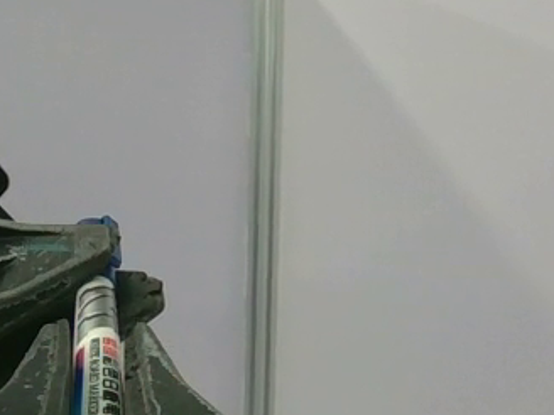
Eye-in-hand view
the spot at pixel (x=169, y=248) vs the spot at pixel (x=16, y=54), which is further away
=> the spot at pixel (x=169, y=248)
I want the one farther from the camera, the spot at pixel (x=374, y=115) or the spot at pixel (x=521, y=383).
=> the spot at pixel (x=374, y=115)
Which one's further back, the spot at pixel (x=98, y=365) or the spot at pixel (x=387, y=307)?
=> the spot at pixel (x=387, y=307)
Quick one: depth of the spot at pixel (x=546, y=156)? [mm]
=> 798 millimetres
